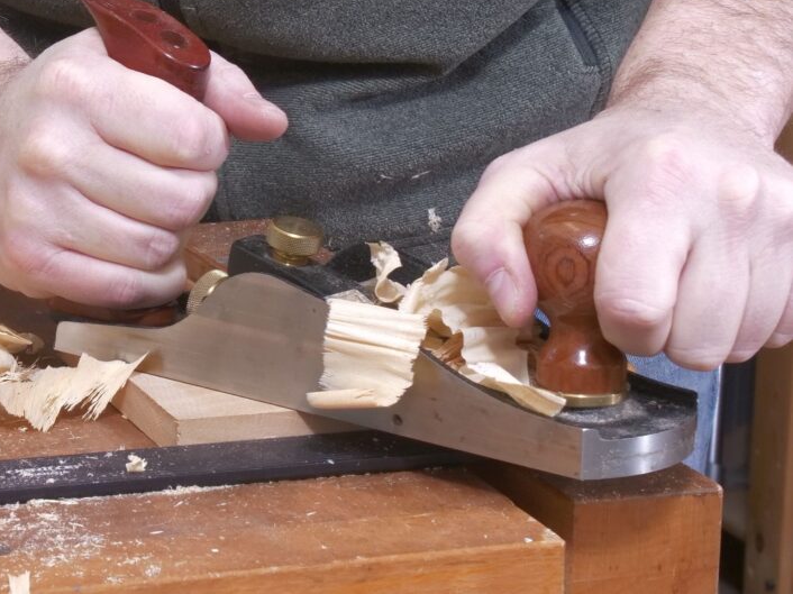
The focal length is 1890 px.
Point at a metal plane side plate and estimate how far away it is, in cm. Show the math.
Location: (289, 367)
Edges: (64, 322), (675, 462)
Size in pixels = √((675 - 64)² + (462 - 322)²) = 627 px
Real size ≈ 22.6 cm
Depth = focal length × real size / size in pixels = 1890 × 22.6 / 627 = 68.1 cm
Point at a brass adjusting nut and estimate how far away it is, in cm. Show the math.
Location: (293, 239)
Edges: (264, 234), (320, 245)
Size in pixels = √((320 - 264)² + (245 - 234)²) = 57 px
Real size ≈ 2.2 cm
Depth = focal length × real size / size in pixels = 1890 × 2.2 / 57 = 72.9 cm
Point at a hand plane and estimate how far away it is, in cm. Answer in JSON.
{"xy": [439, 399], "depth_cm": 64.5}
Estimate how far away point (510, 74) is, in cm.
90.0
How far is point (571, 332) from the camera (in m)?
0.640
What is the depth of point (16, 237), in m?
0.742
